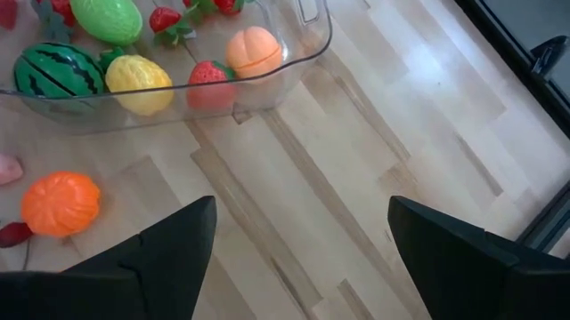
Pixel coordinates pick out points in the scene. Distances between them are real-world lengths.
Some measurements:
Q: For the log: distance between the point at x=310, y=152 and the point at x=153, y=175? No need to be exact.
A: around 0.15 m
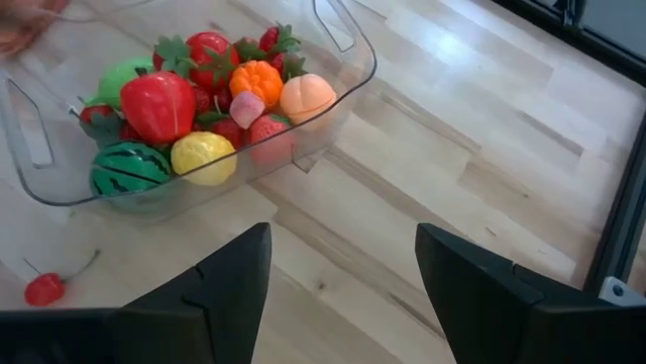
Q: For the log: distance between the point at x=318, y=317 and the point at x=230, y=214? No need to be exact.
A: around 0.12 m
